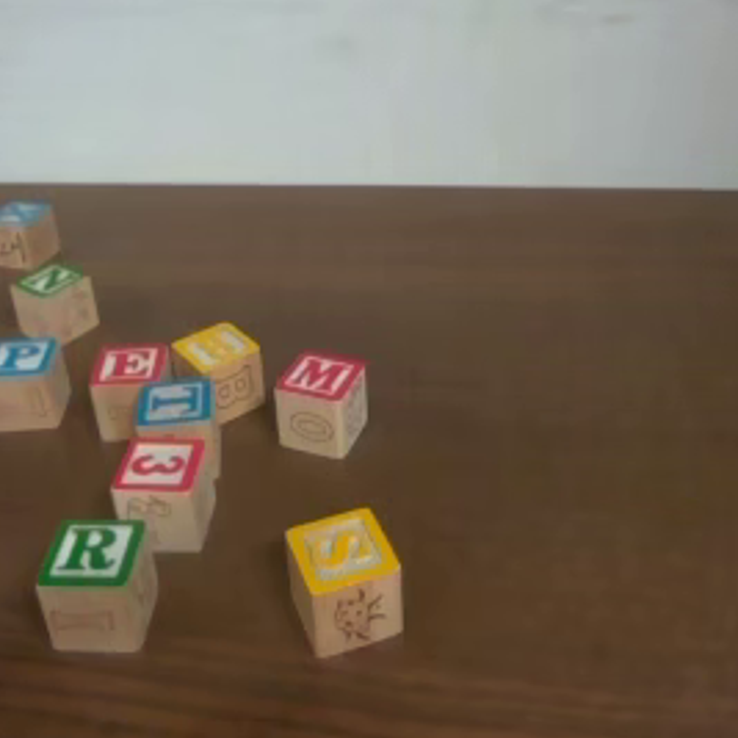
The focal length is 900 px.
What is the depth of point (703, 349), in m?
0.439
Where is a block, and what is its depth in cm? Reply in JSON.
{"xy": [344, 576], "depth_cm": 28.4}
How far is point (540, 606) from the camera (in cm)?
30.7
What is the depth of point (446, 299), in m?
0.493
